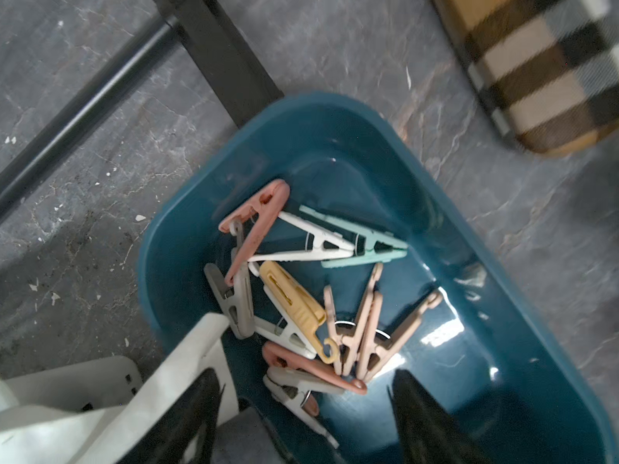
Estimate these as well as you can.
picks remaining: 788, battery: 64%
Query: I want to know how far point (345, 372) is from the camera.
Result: 184 mm.
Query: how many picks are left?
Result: There are 788 picks remaining.
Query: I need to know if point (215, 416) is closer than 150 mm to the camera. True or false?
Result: True.
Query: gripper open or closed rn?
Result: It's open.
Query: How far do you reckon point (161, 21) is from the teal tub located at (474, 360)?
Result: 306 mm.
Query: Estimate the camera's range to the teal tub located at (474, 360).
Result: 179 mm.
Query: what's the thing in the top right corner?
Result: It's a plaid item in brown, black and white with a tan edge.
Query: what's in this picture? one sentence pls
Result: A wrist camera view looking down at a teal plastic tub holding a pile of clothespins in several colors, sitting on a gray marbled surface with a plaid item nearby.
